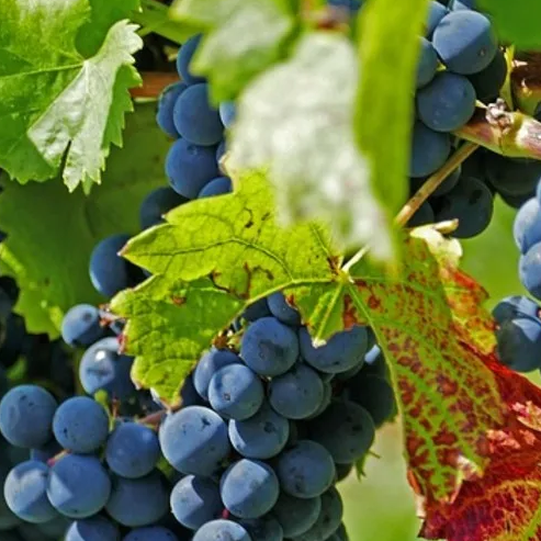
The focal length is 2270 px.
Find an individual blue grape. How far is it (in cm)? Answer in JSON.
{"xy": [194, 440], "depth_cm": 56.3}
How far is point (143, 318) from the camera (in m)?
0.554
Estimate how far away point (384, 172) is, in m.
0.400
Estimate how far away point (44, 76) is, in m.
0.585
